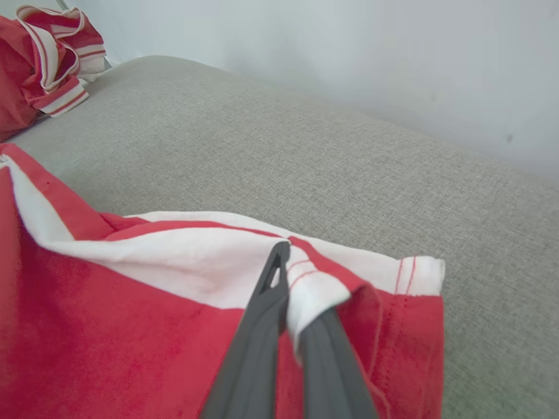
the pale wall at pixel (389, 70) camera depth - 32.3 centimeters
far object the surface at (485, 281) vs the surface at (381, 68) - The surface at (381, 68)
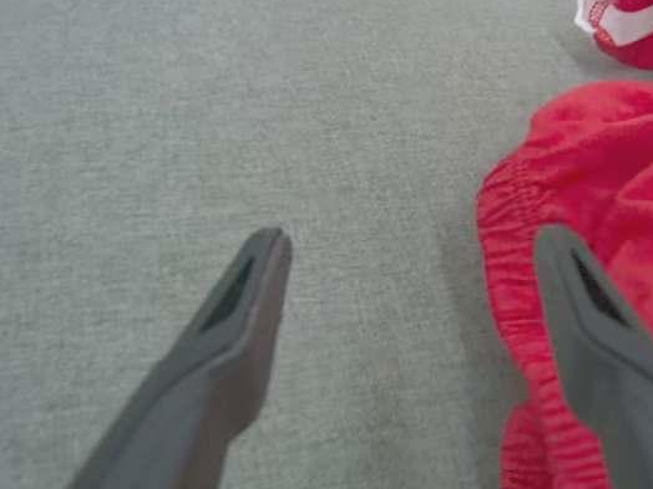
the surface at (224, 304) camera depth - 8.8 centimeters
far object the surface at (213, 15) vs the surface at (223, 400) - The surface at (213, 15)
